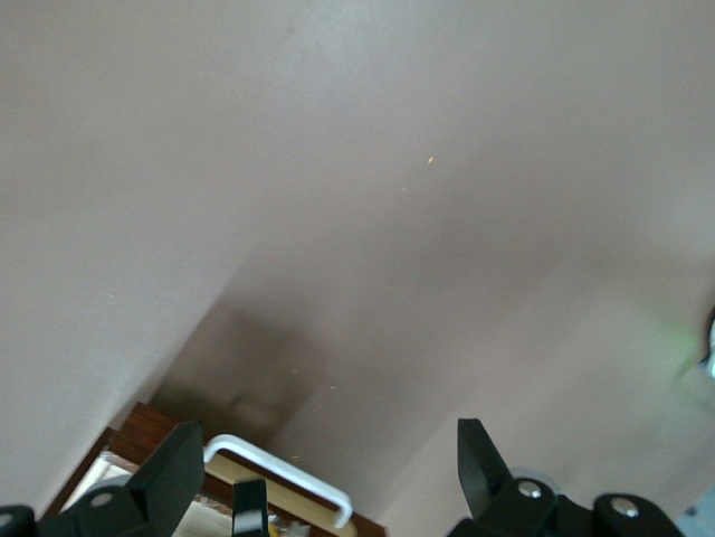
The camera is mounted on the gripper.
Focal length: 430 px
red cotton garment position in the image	no red cotton garment in view
